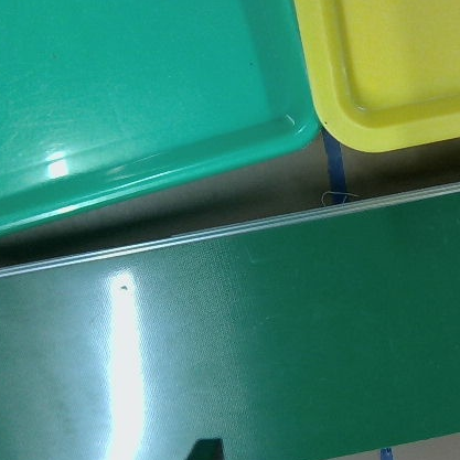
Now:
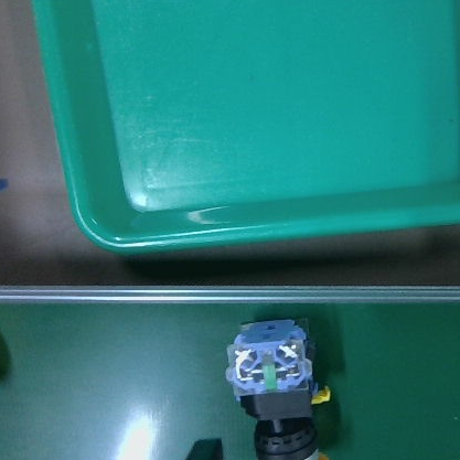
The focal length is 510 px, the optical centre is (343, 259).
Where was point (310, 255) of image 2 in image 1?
[154, 212]
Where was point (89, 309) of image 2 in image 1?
out of view
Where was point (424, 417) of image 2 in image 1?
[260, 333]
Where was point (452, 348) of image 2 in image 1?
[269, 269]
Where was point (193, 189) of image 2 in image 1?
[28, 171]
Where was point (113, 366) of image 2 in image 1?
out of view
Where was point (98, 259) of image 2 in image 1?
out of view
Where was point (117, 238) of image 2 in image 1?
out of view
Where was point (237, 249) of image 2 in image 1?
[85, 220]
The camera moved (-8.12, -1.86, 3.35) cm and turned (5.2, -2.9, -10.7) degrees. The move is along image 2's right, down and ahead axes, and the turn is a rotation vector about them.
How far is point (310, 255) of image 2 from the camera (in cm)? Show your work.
Match in image 1: (154, 212)
Lens distortion: small
Corrected for the turn = (154, 212) rotated by (-5.2, 2.9, 10.7) degrees = (191, 228)
Parallax in x = 191 - 310 = -119 px
Pixels from centre = 191 - 343 = -152 px
Depth = (focal length * move right - pixels from centre * move ahead) / parallax = (510 * (-8.12) - (-152) * 3.35) / (-119) = (-4141.2 - (-509.2)) / (-119) = -3632 / (-119) = 30.5 cm
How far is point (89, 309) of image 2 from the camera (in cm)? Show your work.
Match in image 1: out of view, so can't triangulate
Depth by eye: about 24.2 cm
